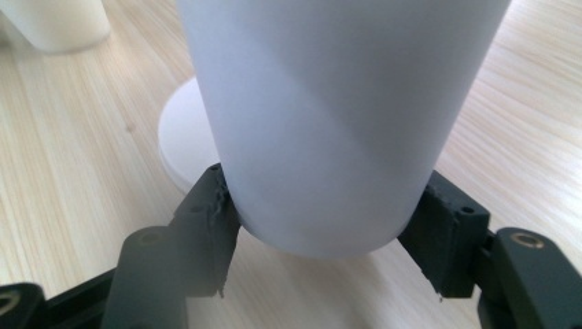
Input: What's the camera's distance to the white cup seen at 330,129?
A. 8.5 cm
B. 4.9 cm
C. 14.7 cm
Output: B
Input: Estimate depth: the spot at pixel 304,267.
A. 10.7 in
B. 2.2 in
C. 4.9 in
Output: C
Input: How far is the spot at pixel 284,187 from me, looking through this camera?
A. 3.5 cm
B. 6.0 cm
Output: B
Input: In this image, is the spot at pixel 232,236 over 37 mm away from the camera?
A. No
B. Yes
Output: B
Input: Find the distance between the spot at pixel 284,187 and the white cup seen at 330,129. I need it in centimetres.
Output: 1.7 cm
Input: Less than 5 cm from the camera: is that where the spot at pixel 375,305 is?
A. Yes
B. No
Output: B
